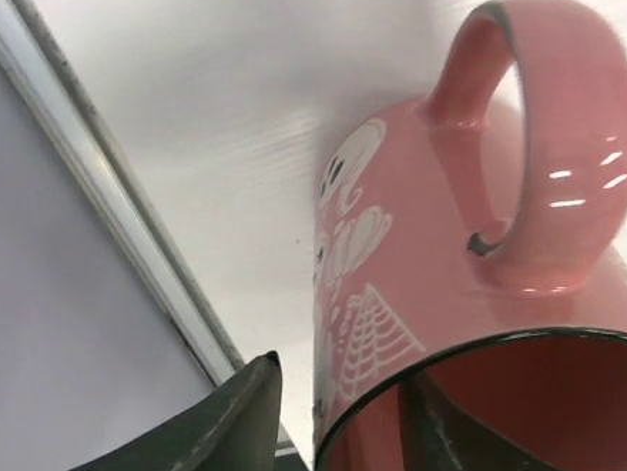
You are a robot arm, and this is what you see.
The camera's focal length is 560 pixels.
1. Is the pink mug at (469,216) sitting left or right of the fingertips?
right
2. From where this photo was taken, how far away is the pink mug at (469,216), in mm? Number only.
124
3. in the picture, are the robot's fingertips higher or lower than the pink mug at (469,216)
lower
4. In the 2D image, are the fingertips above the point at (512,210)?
no
